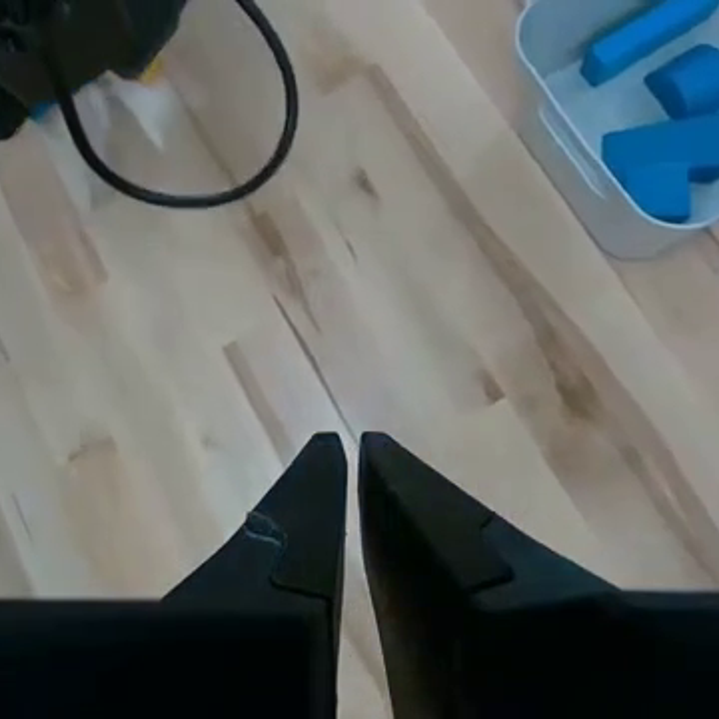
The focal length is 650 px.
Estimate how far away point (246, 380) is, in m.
0.398
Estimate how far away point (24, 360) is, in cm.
42.9
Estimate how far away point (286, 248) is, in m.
0.406
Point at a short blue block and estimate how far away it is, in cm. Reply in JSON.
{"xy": [692, 86], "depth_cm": 35.0}
